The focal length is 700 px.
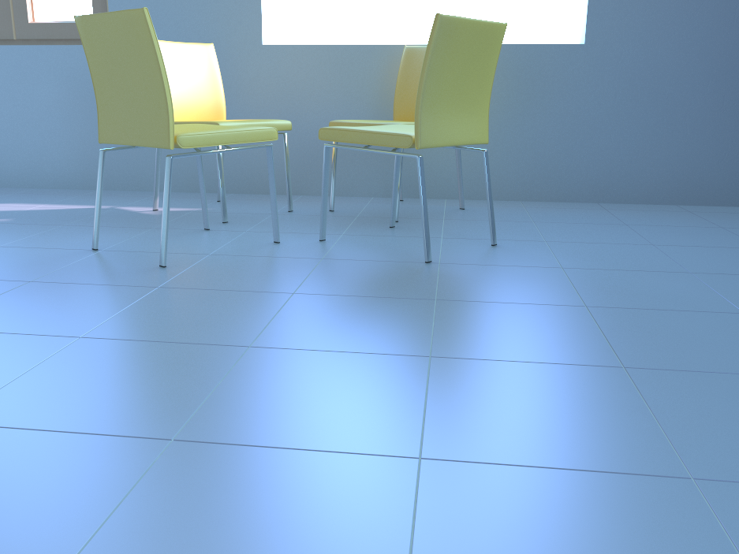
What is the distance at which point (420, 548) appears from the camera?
764mm

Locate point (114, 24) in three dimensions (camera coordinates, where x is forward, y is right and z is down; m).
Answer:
(1.88, -0.69, -0.68)

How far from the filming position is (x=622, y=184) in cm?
326

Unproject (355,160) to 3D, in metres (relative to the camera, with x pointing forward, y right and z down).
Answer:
(3.38, -0.07, -0.56)

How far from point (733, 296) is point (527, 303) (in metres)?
0.53

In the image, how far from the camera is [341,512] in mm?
828

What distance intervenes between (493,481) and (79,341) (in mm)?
891

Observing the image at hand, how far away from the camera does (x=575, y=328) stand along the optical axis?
4.93ft

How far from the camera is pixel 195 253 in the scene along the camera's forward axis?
2168 millimetres

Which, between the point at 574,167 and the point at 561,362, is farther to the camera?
the point at 574,167

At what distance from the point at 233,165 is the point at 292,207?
660 mm

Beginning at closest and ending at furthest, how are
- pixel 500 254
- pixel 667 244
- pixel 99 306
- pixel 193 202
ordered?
pixel 99 306 → pixel 500 254 → pixel 667 244 → pixel 193 202

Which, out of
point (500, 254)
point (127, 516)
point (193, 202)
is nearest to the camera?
point (127, 516)

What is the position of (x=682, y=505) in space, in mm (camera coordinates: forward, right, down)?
(855, 379, 277)

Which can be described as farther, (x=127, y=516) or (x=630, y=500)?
(x=630, y=500)

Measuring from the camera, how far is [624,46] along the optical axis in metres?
3.12

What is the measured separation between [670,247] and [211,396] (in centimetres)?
175

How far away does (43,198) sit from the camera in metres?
3.28

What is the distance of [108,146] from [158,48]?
181 cm

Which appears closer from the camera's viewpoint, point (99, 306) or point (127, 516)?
point (127, 516)

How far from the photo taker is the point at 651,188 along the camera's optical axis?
325 centimetres

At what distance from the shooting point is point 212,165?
3.47m

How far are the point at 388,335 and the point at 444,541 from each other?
0.69m
